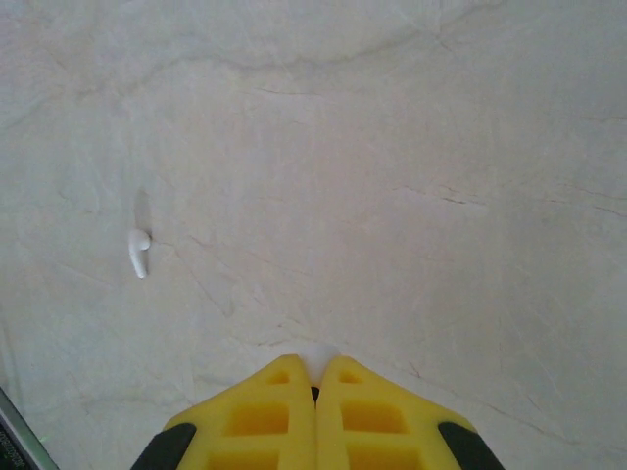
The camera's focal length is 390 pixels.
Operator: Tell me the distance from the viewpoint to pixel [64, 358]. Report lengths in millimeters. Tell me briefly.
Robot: Relative to the camera, pixel [64, 358] sits at a depth of 314 mm.
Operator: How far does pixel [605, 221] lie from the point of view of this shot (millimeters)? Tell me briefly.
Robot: From where the picture was taken, pixel [605, 221] is about 139 mm away.
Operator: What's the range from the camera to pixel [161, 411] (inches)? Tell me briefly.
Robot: The depth of pixel [161, 411] is 10.2 in.
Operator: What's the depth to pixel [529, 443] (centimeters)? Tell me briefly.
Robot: The depth of pixel [529, 443] is 15.3 cm.
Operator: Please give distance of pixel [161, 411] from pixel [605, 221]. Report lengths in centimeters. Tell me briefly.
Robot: The segment joining pixel [161, 411] and pixel [605, 221] has a length of 27.0 cm.
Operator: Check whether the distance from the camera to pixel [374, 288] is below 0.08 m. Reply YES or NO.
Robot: NO
